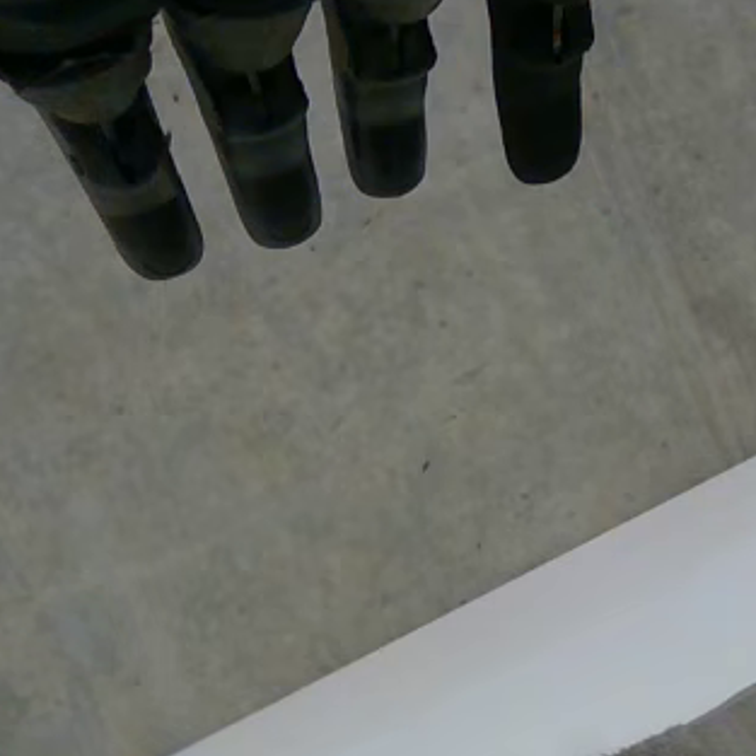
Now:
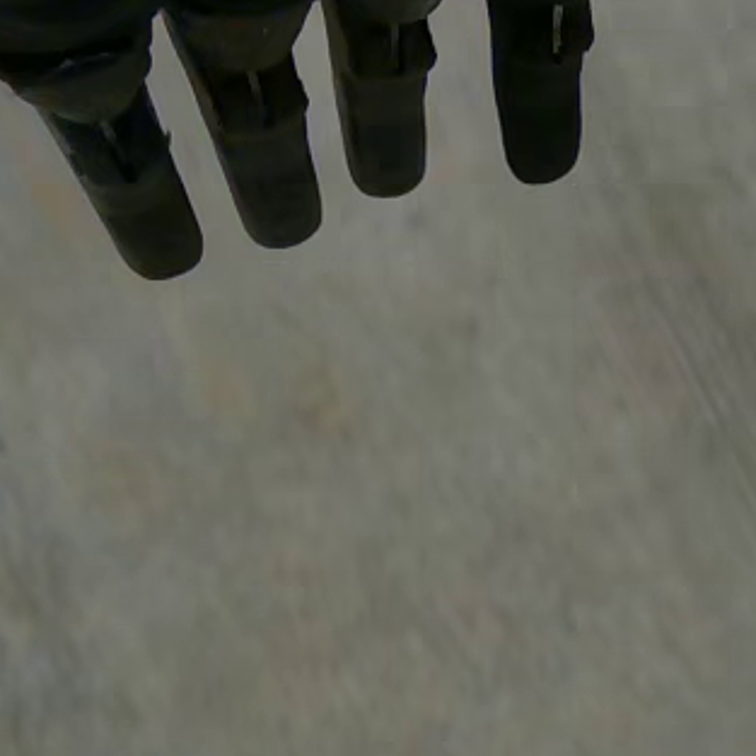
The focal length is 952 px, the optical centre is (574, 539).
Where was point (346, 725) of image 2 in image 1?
[187, 406]
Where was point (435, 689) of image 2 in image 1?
[280, 374]
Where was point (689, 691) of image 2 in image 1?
[538, 391]
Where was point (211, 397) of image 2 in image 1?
out of view
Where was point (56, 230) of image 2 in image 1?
out of view
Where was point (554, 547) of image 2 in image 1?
[404, 233]
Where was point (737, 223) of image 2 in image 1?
out of view
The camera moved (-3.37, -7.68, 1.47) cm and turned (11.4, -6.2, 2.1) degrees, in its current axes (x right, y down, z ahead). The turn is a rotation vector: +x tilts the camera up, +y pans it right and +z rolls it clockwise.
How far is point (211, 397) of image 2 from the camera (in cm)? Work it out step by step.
Same point in image 1: out of view, so can't triangulate
Depth ≈ 62.6 cm
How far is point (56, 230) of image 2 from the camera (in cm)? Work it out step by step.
Same point in image 1: out of view, so can't triangulate
Depth ≈ 61.9 cm
